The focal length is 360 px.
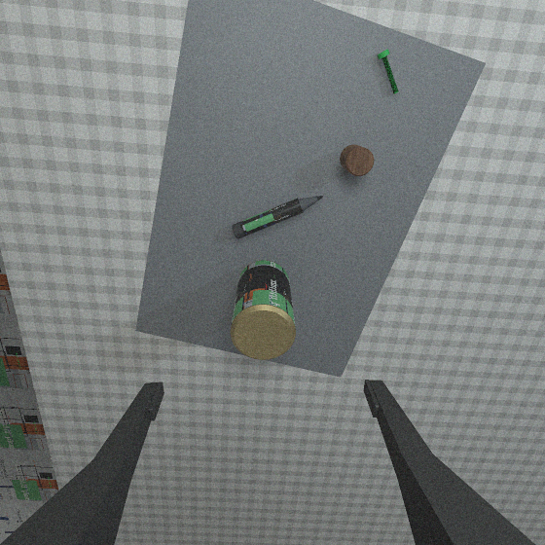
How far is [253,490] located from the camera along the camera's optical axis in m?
0.64

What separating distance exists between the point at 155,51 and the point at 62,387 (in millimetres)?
474

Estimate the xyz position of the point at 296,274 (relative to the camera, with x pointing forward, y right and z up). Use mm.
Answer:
(465, 31, -3)

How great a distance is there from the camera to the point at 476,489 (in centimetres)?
64.4

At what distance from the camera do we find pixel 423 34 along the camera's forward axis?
359 mm

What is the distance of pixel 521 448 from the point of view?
0.60 metres

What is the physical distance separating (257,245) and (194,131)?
14.8 centimetres

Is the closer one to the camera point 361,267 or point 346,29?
point 346,29

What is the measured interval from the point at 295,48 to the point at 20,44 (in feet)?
0.90

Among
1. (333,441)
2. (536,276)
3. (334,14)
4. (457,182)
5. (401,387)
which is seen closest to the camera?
(334,14)

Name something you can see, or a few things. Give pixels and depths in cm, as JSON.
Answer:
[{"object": "marker", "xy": [272, 216], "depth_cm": 41.5}, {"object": "cylinder", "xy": [356, 160], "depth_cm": 37.1}, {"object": "bolt", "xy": [388, 69], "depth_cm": 36.5}, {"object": "can", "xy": [263, 311], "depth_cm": 34.7}]

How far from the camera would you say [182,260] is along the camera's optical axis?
0.46 meters

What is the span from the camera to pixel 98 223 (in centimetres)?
43.4

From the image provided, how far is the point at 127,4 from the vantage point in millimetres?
346

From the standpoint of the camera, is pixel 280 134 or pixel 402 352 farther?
pixel 402 352

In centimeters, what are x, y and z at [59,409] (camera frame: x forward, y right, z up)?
(55.3, -32.8, -21.1)

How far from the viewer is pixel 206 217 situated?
17.03 inches

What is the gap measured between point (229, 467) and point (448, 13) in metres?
0.69
